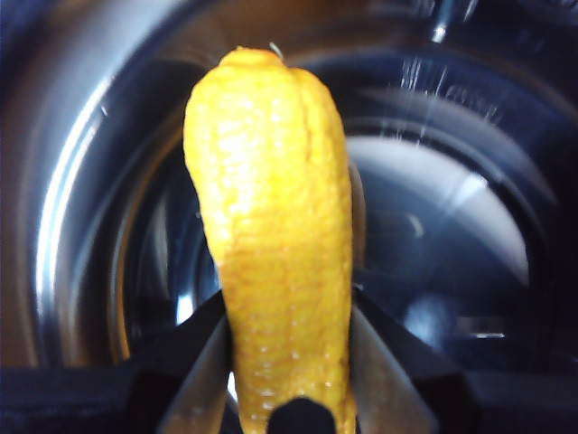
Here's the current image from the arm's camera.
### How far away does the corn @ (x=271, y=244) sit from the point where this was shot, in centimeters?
9.4 centimeters

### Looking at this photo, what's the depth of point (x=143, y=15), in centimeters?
12.7 centimeters

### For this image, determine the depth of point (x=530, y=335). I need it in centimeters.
17.4 centimeters

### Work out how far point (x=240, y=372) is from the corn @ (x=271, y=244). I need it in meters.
0.035 meters

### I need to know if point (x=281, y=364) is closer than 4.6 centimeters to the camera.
No

